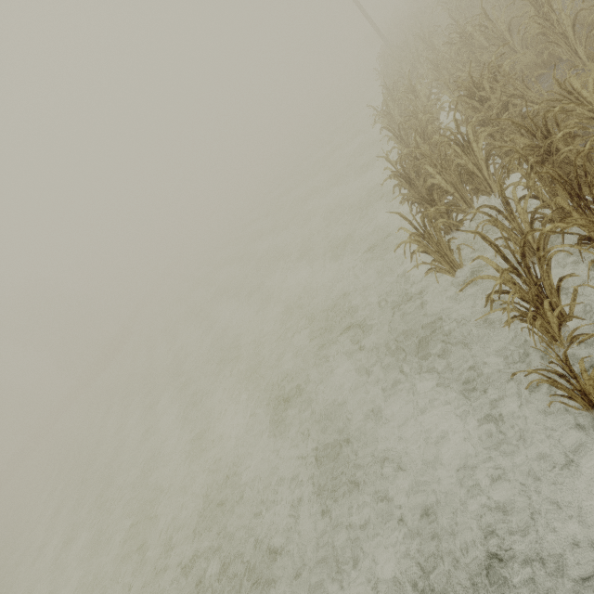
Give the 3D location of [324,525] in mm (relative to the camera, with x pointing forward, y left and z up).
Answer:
(4430, -408, -3412)

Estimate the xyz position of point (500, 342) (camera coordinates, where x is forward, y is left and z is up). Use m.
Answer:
(4.11, -2.82, -0.64)

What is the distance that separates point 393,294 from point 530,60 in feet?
19.7

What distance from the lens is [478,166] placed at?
5316 millimetres

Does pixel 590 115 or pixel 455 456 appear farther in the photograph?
pixel 590 115

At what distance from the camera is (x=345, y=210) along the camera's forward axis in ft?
39.0

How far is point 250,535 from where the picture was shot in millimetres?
5383

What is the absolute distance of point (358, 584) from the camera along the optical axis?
3635mm

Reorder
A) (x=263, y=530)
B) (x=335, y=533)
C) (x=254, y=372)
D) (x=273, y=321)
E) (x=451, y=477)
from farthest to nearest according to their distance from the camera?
1. (x=273, y=321)
2. (x=254, y=372)
3. (x=263, y=530)
4. (x=335, y=533)
5. (x=451, y=477)

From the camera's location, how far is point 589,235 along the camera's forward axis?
3.08 m

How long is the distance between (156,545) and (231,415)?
342cm

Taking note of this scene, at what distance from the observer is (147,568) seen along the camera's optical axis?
7.11 m

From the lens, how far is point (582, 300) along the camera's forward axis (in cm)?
367

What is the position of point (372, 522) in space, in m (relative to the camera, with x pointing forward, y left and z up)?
(3.95, -1.01, -2.99)

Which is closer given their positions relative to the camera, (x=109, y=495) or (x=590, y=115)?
(x=590, y=115)

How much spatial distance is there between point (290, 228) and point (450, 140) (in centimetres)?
1178

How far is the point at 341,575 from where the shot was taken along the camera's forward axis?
3840mm

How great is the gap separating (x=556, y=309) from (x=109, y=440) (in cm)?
2148

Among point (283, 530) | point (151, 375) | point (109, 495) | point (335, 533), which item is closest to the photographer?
point (335, 533)

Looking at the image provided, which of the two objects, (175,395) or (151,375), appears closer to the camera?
(175,395)
